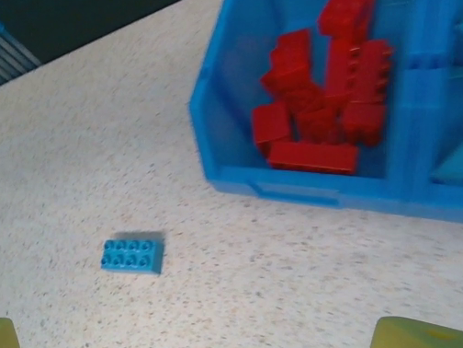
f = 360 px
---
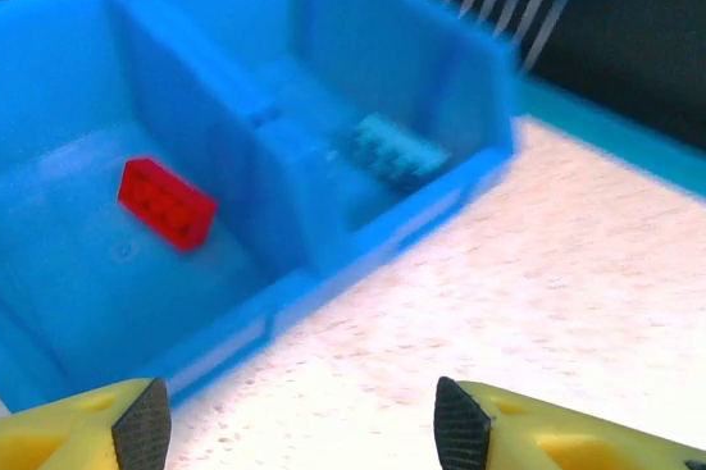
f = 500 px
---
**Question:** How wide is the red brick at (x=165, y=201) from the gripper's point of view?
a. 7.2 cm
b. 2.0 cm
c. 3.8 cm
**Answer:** c

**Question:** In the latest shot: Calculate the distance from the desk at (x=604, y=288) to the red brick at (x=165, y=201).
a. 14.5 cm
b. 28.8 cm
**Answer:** b

